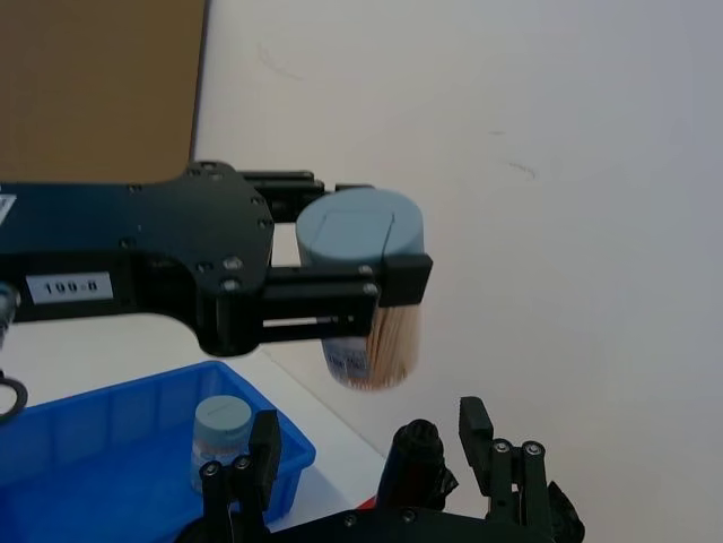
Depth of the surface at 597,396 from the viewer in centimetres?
Around 35.5cm
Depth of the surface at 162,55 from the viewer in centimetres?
Around 69.0cm
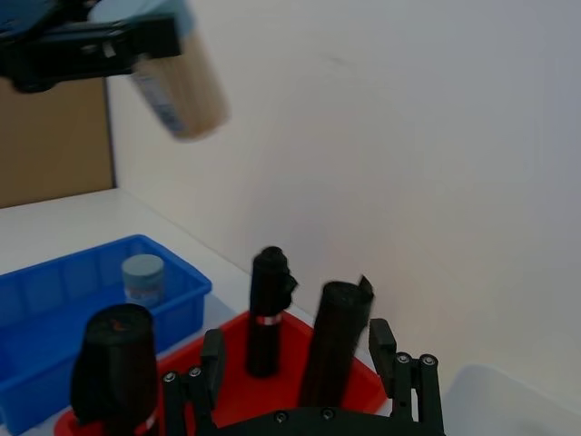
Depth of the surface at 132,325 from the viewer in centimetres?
Around 25.3cm
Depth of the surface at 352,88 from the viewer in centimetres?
Around 40.6cm
